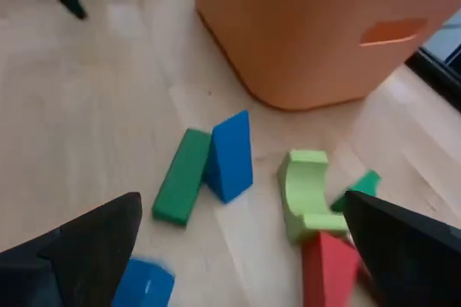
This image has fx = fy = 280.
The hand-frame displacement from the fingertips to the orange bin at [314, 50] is 6.4 centimetres right, 5.7 centimetres up and 12.5 centimetres forward.
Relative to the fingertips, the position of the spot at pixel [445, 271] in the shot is lower.
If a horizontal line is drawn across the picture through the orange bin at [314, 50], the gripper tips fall below it.
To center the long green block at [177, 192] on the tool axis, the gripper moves 3.6 centimetres left and 3.4 centimetres down.
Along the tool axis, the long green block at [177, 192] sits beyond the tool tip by 7.1 centimetres.
